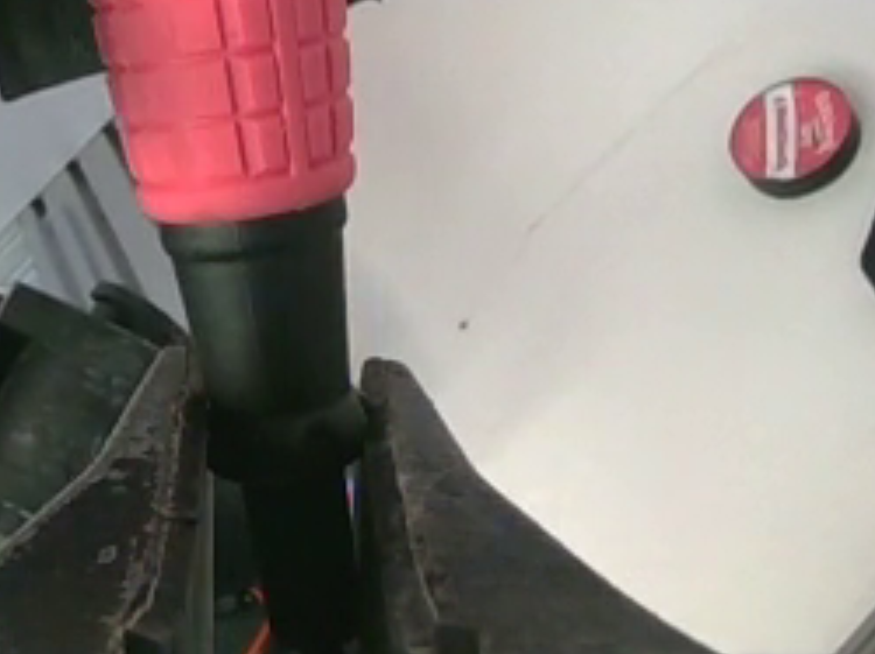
Is the measured width of the small round red disc below 6 centimeters? Write 1 for yes and 0 for no.
1
The camera is staying still. Which way should the small round red disc move so it's centred from side to side in the photo?
left
